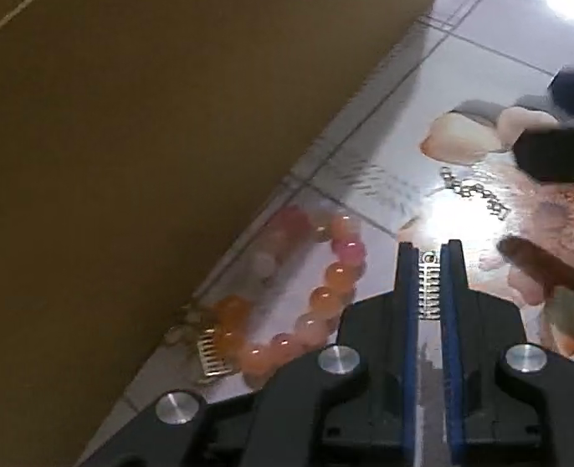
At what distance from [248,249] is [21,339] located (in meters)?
0.084

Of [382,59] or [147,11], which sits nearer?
[147,11]

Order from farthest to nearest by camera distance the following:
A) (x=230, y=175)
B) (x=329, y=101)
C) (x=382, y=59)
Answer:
(x=382, y=59) → (x=329, y=101) → (x=230, y=175)

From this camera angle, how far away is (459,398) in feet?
0.247

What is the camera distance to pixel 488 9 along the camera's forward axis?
0.211m

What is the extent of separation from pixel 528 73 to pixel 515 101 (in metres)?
0.019

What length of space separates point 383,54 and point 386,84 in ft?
0.049

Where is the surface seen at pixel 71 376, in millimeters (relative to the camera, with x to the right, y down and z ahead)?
(-63, 42, 135)

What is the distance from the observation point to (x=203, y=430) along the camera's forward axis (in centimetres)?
7.6

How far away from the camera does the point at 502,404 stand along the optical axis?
72 millimetres

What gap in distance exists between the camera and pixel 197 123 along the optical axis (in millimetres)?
134

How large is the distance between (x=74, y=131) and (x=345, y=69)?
11.6 centimetres

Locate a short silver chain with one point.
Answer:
(475, 191)

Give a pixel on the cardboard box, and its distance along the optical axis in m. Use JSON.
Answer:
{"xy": [86, 76], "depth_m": 0.098}

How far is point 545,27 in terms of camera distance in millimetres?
197

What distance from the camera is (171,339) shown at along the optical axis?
16.6cm

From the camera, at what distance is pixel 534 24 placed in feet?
0.655

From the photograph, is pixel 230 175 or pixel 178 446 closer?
pixel 178 446

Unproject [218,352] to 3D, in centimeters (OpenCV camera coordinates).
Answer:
(-2.2, 3.7, 15.9)
